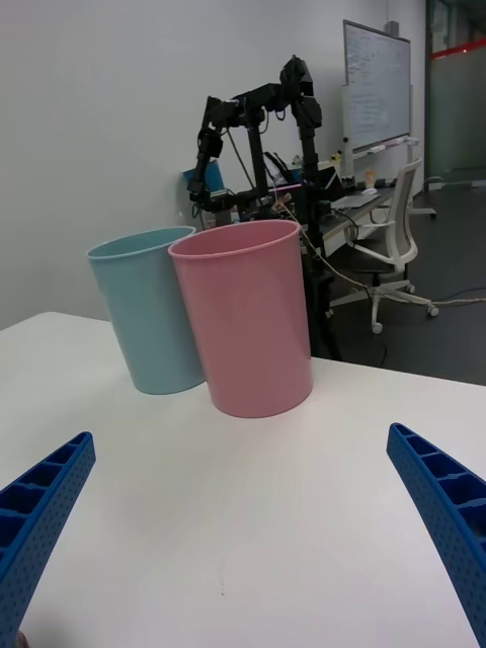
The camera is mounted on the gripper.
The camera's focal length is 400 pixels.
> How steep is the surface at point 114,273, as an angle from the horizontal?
86°
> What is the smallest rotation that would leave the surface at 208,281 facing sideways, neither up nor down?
2°
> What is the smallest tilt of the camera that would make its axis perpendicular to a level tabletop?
66°
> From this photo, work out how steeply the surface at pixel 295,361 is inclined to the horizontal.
89°
